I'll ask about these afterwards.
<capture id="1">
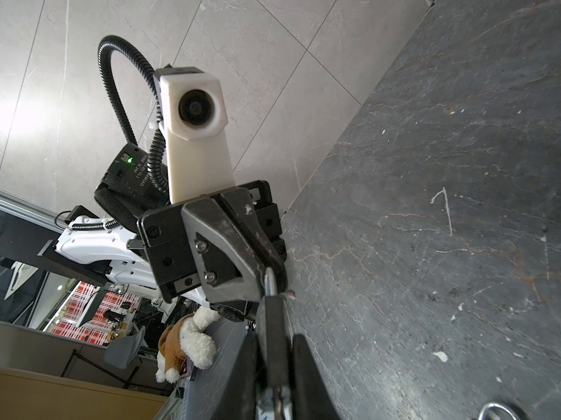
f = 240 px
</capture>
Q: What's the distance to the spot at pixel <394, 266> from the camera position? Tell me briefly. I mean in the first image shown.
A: Depth: 13.2 inches.
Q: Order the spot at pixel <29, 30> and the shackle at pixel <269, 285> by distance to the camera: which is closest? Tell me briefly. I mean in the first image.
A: That's the shackle at pixel <269, 285>.
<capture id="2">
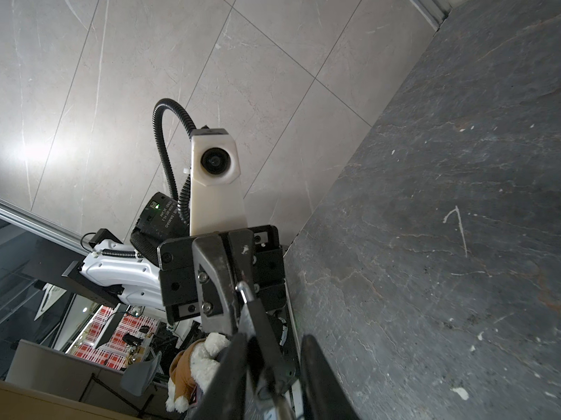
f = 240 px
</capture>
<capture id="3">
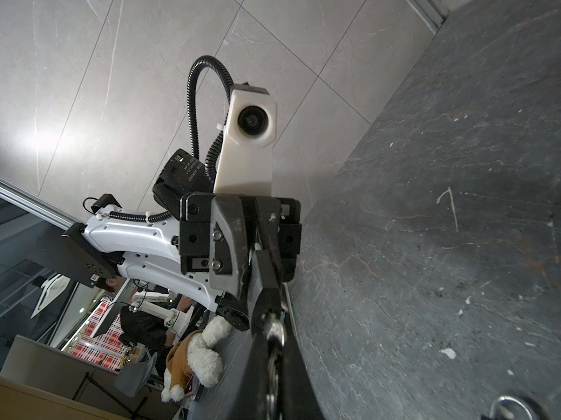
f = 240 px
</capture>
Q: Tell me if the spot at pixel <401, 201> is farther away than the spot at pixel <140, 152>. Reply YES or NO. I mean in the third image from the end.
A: YES.
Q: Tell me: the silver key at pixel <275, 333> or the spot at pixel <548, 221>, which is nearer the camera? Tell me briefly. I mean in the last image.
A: The silver key at pixel <275, 333> is in front.
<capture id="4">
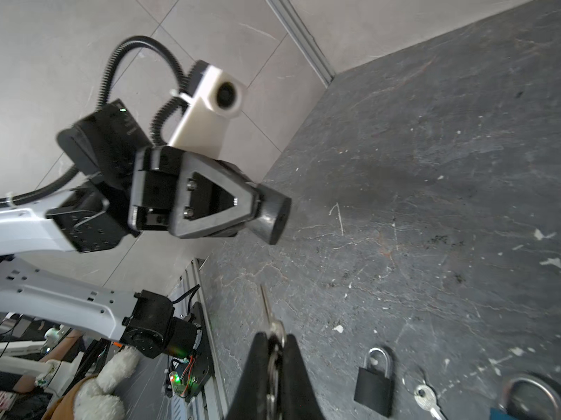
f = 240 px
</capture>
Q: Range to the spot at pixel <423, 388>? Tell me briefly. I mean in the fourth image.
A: Its depth is about 8.0 inches.
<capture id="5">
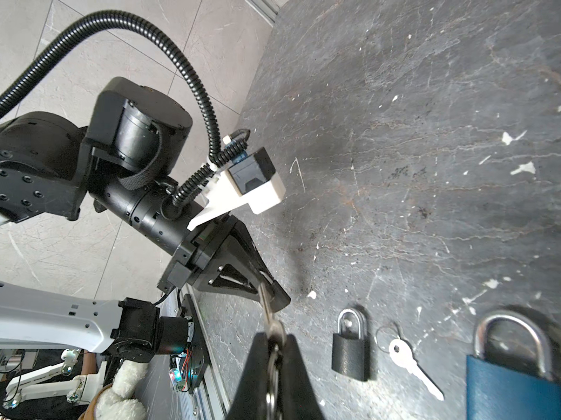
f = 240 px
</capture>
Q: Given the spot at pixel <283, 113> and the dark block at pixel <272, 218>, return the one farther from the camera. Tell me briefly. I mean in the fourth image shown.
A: The more distant is the spot at pixel <283, 113>.
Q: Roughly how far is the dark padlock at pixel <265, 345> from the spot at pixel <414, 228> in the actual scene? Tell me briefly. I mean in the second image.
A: It's about 13.1 inches.
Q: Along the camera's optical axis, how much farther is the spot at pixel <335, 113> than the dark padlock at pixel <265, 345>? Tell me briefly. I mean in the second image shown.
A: The spot at pixel <335, 113> is farther by 23.0 inches.
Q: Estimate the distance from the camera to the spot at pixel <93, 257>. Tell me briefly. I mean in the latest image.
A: 24.7 inches from the camera.
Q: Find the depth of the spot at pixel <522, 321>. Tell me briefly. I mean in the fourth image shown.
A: Approximately 7.4 inches.
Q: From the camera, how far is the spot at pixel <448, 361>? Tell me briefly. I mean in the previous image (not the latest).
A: It's 8.0 inches away.
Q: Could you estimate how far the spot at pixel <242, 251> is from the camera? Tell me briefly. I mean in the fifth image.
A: Roughly 9.4 inches.
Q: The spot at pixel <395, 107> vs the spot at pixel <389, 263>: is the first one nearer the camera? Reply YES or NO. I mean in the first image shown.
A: NO.
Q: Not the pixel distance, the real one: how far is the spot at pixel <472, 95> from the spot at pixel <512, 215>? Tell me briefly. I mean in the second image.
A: 8.7 inches or so.
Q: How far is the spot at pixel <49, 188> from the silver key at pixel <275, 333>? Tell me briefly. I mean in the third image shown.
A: roughly 35.2 inches
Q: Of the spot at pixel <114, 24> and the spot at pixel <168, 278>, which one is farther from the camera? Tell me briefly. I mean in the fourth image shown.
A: It would be the spot at pixel <168, 278>.
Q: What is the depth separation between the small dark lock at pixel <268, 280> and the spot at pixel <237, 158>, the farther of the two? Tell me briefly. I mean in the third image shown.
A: The spot at pixel <237, 158> is 2.9 inches farther back.
